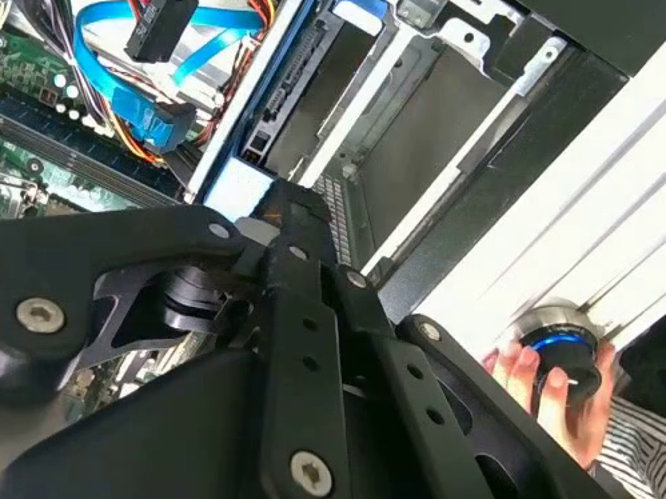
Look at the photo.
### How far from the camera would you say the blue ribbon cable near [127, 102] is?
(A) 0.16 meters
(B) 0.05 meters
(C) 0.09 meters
A

